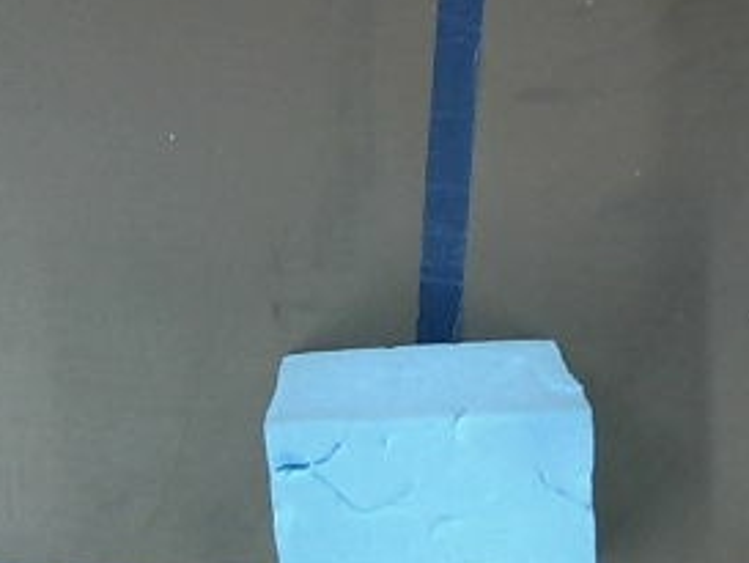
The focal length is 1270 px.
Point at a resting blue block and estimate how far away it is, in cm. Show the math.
Pixel: (429, 468)
Opposite edges: (278, 547), (593, 531)
Apparent span = √((593 - 278)² + (547 - 531)²) = 315 px
Real span ≈ 5.8 cm
Distance from the camera = focal length × real span / apparent span = 1270 × 5.8 / 315 = 23.4 cm
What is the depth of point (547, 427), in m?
0.231
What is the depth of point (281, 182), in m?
0.280
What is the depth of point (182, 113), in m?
0.277
